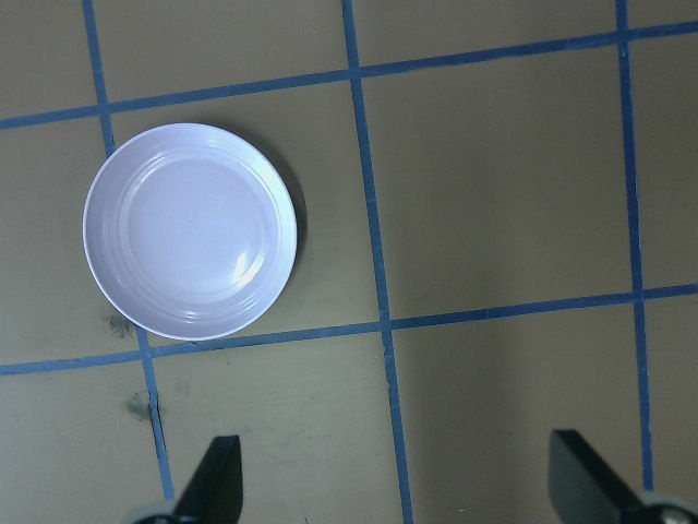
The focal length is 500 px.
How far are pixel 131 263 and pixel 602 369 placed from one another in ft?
1.536

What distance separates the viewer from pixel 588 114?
463mm

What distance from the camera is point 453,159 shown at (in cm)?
47.3

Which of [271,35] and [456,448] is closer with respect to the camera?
[271,35]

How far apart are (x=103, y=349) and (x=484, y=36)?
18.77 inches

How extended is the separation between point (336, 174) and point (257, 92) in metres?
0.106

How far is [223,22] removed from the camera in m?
0.467

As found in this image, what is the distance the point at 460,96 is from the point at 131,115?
0.311m

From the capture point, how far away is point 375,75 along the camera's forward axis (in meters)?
0.467

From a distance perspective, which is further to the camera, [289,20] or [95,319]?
[95,319]

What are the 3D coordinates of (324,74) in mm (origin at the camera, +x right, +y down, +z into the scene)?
(-29, -171, 469)

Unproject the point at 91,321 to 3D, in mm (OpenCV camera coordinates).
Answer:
(-265, 63, 504)

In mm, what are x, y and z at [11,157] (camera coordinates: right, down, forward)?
(-335, -99, 489)

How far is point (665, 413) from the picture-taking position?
19.34 inches

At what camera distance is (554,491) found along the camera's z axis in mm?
141

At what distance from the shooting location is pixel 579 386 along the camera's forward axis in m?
0.492

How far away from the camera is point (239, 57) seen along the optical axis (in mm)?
470

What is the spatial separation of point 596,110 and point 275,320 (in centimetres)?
36.0

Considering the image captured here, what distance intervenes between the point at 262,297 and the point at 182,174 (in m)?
0.139

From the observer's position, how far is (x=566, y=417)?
496 millimetres
